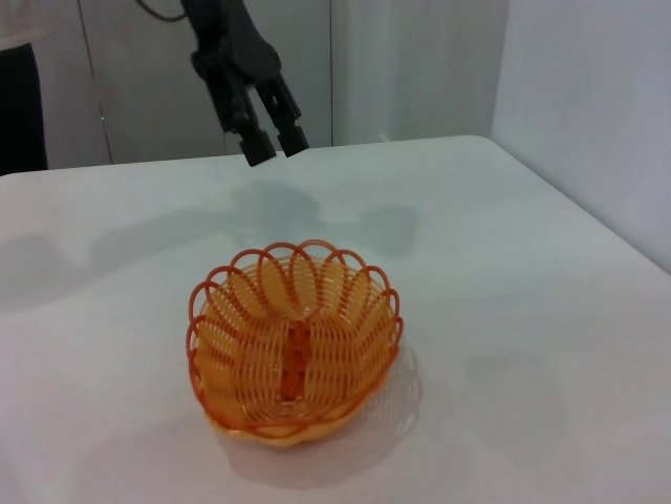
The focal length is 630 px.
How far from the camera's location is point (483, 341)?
481mm

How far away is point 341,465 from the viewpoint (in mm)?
376

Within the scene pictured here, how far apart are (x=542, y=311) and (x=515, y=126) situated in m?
0.36

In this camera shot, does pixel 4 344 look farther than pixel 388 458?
Yes

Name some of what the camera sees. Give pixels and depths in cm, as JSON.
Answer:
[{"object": "basket", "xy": [296, 357], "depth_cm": 44.8}]

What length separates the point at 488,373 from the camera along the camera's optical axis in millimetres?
451

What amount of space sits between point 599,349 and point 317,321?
0.21 metres

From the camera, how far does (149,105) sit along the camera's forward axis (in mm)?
2013

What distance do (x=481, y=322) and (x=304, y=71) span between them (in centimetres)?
203.3

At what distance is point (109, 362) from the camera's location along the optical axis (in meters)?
0.45

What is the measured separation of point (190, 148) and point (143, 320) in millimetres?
1724

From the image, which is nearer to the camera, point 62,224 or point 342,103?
point 62,224

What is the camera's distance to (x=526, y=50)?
77.0 cm

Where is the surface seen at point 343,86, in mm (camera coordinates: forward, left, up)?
(2306, -2, 605)

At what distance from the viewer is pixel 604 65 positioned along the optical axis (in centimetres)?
63.7

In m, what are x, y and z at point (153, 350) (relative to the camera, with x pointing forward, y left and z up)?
(0.458, 0.136, -0.069)

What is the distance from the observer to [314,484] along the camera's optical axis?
36.4cm

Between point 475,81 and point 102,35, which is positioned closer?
point 475,81
